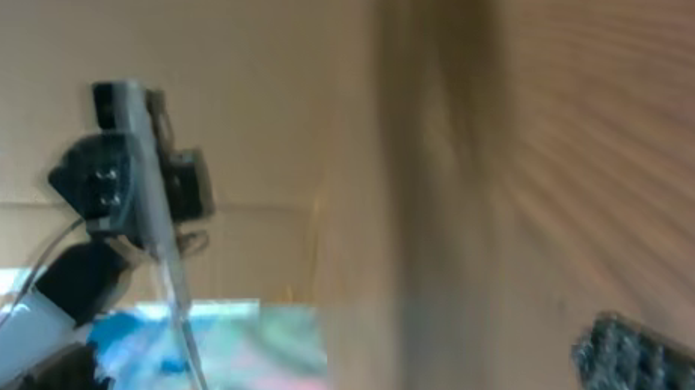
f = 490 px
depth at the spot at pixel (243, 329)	0.98 metres
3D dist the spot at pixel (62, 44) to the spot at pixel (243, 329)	0.61 metres
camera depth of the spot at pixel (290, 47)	0.76 metres
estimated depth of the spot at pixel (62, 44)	0.70 metres
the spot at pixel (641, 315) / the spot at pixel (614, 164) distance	0.06 metres
